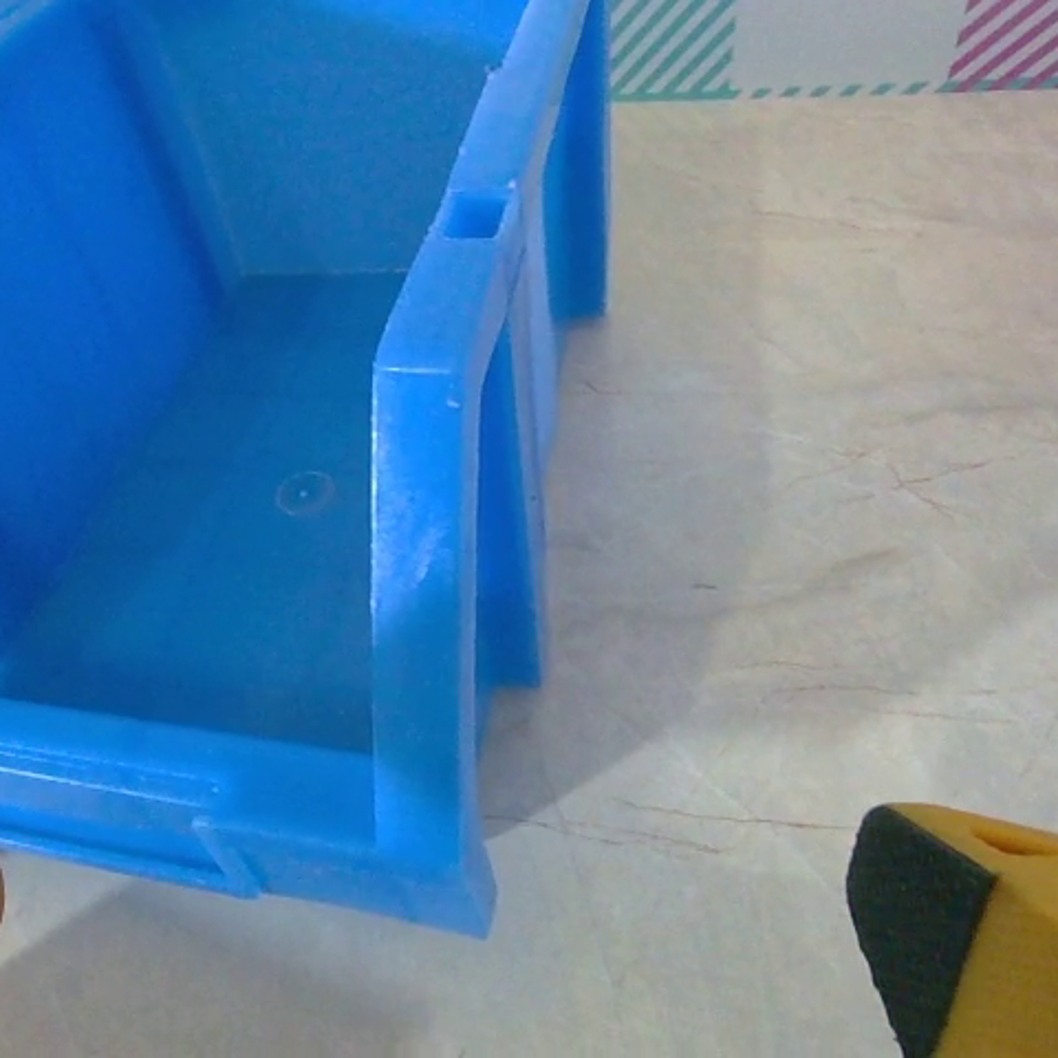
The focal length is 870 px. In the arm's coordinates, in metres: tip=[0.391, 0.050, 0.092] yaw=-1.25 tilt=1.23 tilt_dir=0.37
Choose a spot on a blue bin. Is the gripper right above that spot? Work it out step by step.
Blue bin: pixel (142, 318)
Spot straight below the gripper: (491, 1047)
Offset right in the picture: about -0.092 m
Offset up in the picture: about 0.190 m
Picture right, in the arm's axes = (cos(yaw), sin(yaw)) = (cos(-1.25), sin(-1.25)) = (0.315, -0.949)
Picture up, in the arm's axes = (-sin(yaw), cos(yaw)) = (0.949, 0.315)
Move = offset right * picture right + offset up * picture up = -0.092 * (0.315, -0.949) + 0.190 * (0.949, 0.315) = (0.151, 0.147) m
New position = tip + move = (0.391, 0.050) + (0.151, 0.147) = (0.542, 0.197) m
Length of the move = sqrt(0.151^2 + 0.147^2) = 0.211 m
Lined up (within 0.02 m)? 0.211 >= 0.02, so no
